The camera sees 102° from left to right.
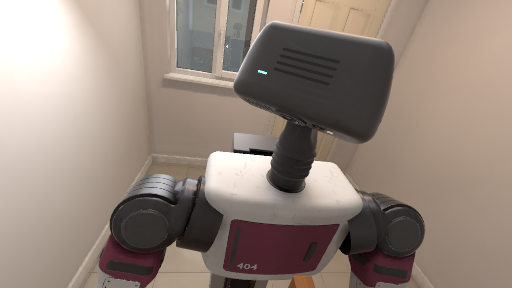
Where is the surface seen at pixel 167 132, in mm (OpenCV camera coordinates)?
(-974, -127, 2290)

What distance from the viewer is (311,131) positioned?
289mm

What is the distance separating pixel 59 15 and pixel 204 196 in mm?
1213

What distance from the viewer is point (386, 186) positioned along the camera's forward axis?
213.2 cm

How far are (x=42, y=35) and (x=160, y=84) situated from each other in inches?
46.30

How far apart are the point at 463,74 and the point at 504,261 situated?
125.3cm

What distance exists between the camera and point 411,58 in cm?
200.1

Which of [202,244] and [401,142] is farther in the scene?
[401,142]

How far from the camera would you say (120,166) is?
1682mm

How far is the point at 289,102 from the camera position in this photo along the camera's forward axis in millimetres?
221

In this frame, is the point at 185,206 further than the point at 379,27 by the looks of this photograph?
No

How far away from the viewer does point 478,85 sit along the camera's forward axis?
1.447m

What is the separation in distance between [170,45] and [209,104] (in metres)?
0.640

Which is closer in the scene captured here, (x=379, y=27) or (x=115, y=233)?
(x=115, y=233)

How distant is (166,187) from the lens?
0.321 m

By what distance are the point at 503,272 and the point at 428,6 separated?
2.109 m

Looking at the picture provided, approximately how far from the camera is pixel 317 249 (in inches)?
14.38

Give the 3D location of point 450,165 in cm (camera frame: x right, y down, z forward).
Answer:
(146.5, 16.2, 156.7)

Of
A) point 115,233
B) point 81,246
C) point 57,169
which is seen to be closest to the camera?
point 115,233

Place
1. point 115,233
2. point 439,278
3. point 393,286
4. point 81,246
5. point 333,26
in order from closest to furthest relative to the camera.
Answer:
point 115,233 → point 393,286 → point 81,246 → point 439,278 → point 333,26

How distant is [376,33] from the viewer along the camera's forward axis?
1988mm

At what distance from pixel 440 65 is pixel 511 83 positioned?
522 millimetres

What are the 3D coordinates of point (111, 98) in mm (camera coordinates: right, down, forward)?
(-1000, -315, 1440)
